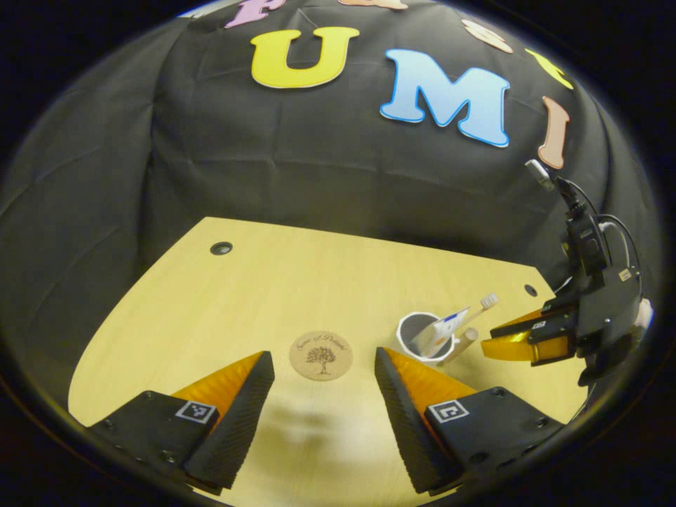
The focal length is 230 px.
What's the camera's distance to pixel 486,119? 16.6 in
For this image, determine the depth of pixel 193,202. 28.5 in
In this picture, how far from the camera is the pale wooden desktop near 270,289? 17.1 in
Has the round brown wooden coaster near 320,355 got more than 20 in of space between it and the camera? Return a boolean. false
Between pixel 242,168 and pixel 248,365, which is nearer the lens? pixel 248,365
